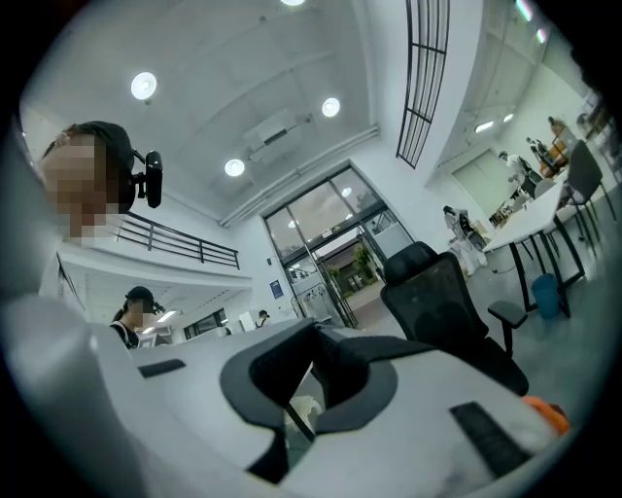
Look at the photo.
Q1. camera to the spot at pixel (x=234, y=227) distance pls
Measure in m. Round it. Number only.
A1. 4.9

Q2. what is distance of the spot at pixel (x=366, y=151) to the camera
Measure in m. Round it. Number only.
A2. 4.1

Q3. Distance of the spot at pixel (x=263, y=284) from the lens (m)? Round it. Number only.
A3. 4.0

Q4. How far is the spot at pixel (x=435, y=152) from where the picture was taken (m)? Round it. Number only.
A4. 2.3

Q5. hey which is further back, the spot at pixel (x=319, y=255) or the spot at pixel (x=429, y=218)
A5. spot at pixel (x=319, y=255)

Q6. At what distance from the camera does the spot at pixel (x=328, y=142) appear (m)? Round it. Number only.
A6. 4.6

